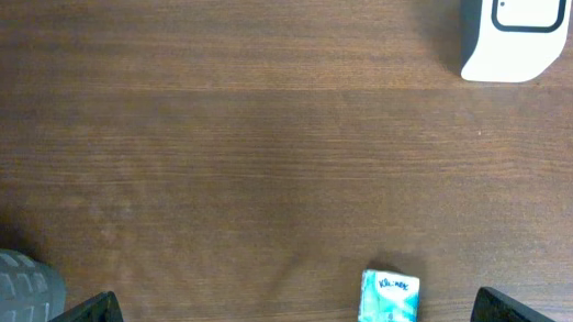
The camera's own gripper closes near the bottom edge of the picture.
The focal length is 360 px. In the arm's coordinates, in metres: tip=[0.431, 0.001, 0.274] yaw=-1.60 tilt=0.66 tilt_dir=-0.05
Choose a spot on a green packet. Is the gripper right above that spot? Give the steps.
Green packet: pixel (390, 288)
Where the gripper would land: (294, 271)
Offset right in the image ≈ 0.092 m
Offset up in the image ≈ -0.015 m
Image right, in the arm's axes = (cos(yaw), sin(yaw)) = (cos(-1.60), sin(-1.60)) = (-0.029, -1.000)
Image up, in the arm's axes = (-sin(yaw), cos(yaw)) = (1.000, -0.029)
Move = offset right × image right + offset up × image up = 0.092 × (-0.029, -1.000) + (-0.015) × (1.000, -0.029) = (-0.018, -0.092) m
Goal = tip + move = (0.431, 0.001) + (-0.018, -0.092) = (0.413, -0.091) m
Length of the move = √((-0.018)² + (-0.092)²) = 0.094 m
Lined up (within 0.02 m)? 0.094 ≥ 0.02, so no
